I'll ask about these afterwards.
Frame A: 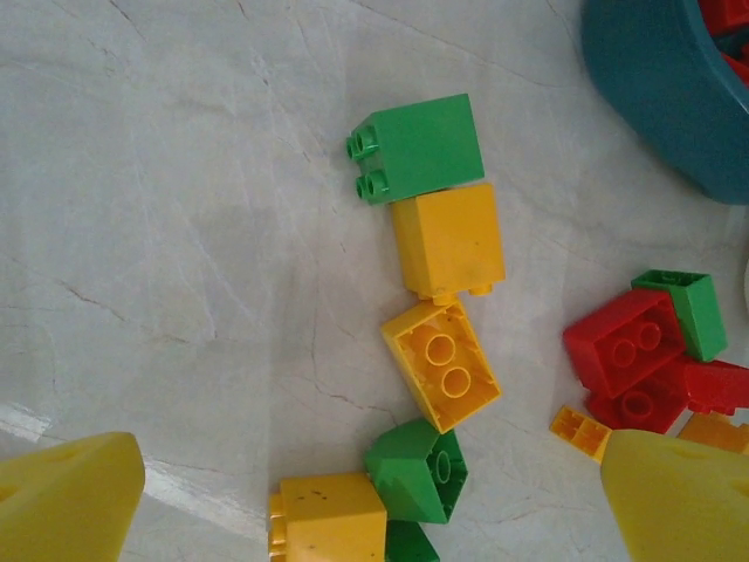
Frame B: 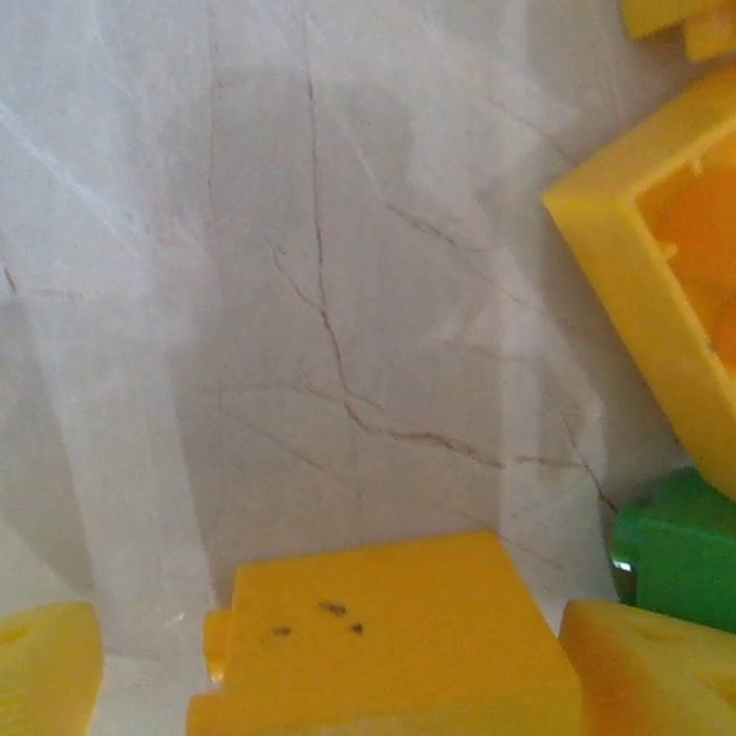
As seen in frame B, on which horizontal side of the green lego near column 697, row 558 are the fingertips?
left
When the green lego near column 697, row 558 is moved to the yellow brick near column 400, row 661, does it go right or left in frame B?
left
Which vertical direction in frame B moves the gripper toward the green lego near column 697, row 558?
up
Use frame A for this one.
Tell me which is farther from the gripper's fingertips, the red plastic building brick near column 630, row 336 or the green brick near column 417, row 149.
the red plastic building brick
